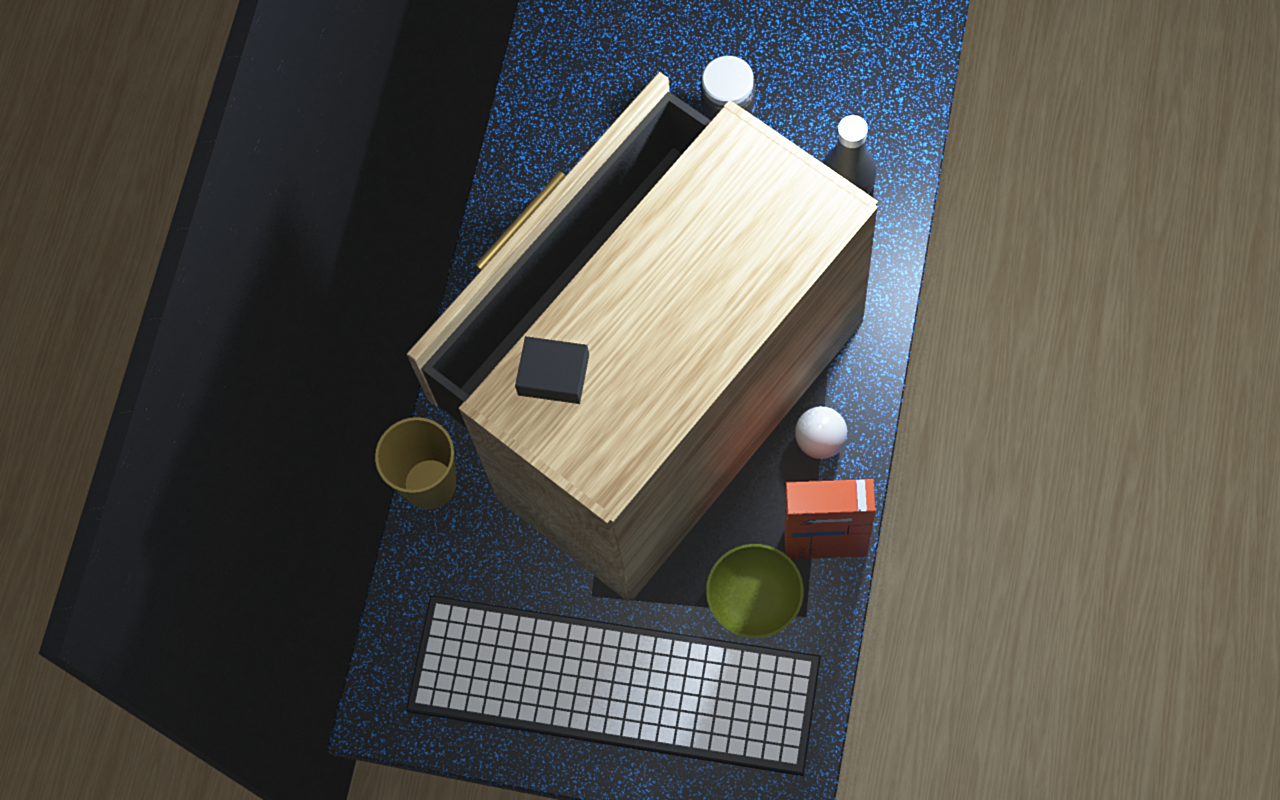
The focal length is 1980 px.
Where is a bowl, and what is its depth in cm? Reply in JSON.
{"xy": [754, 591], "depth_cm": 217.6}
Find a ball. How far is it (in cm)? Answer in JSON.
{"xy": [821, 432], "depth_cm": 217.9}
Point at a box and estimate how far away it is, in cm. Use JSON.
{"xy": [829, 518], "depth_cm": 204.5}
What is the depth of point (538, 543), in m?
2.215
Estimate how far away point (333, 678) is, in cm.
285.1
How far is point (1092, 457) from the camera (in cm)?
317.5
